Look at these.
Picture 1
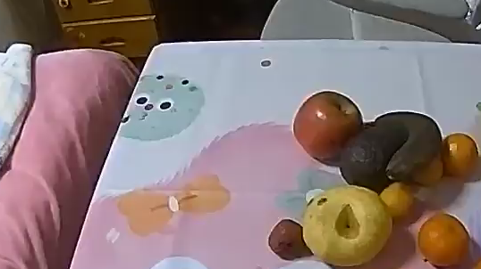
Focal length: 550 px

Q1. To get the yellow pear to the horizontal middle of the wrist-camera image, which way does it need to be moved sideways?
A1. left

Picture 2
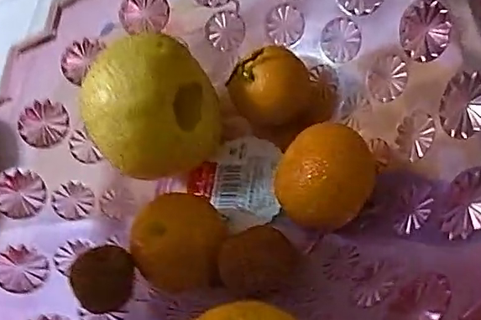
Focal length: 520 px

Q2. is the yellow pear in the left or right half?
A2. left

